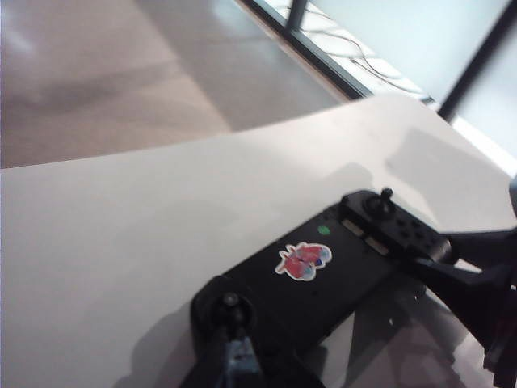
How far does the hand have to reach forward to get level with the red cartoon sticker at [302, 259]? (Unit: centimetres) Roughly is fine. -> Along the tool axis, the red cartoon sticker at [302, 259] sits beyond the tool tip by 16 cm.
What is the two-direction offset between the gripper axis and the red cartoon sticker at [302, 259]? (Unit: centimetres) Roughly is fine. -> Aligning the claw with the red cartoon sticker at [302, 259] in the gripper's frame takes 4 cm right and 10 cm down.
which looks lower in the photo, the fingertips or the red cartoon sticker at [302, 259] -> In the photo, the fingertips appear lower than the red cartoon sticker at [302, 259].
